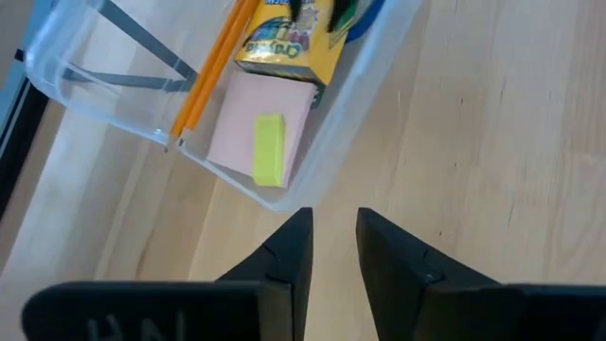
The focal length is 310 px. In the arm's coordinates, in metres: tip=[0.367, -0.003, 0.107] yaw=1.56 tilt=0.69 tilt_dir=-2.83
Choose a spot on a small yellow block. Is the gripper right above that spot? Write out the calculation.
Small yellow block: pixel (270, 149)
Going straight down, the gripper lands at: (361, 246)
Offset right in the image ≈ -0.060 m
Offset up in the image ≈ 0.068 m
Image right, in the arm's axes = (cos(yaw), sin(yaw)) = (cos(1.56), sin(1.56)) = (0.011, 1.000)
Image up, in the arm's axes = (-sin(yaw), cos(yaw)) = (-1.000, 0.011)
Move = offset right · image right + offset up · image up = -0.060 · (0.011, 1.000) + 0.068 · (-1.000, 0.011) = (-0.069, -0.059) m
Goal = tip + move = (0.367, -0.003) + (-0.069, -0.059) = (0.298, -0.062) m
Distance to move = √((-0.069)² + (-0.059)²) = 0.091 m
Lined up (within 0.02 m)? 0.091 ≥ 0.02, so no
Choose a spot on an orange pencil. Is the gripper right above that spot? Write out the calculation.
Orange pencil: pixel (204, 76)
Going straight down, the gripper lands at: (361, 246)
Offset right in the image ≈ -0.105 m
Offset up in the image ≈ 0.124 m
Image right, in the arm's axes = (cos(yaw), sin(yaw)) = (cos(1.56), sin(1.56)) = (0.011, 1.000)
Image up, in the arm's axes = (-sin(yaw), cos(yaw)) = (-1.000, 0.011)
Move = offset right · image right + offset up · image up = -0.105 · (0.011, 1.000) + 0.124 · (-1.000, 0.011) = (-0.125, -0.104) m
Goal = tip + move = (0.367, -0.003) + (-0.125, -0.104) = (0.242, -0.107) m
Distance to move = √((-0.125)² + (-0.104)²) = 0.163 m
Lined up (within 0.02 m)? 0.163 ≥ 0.02, so no
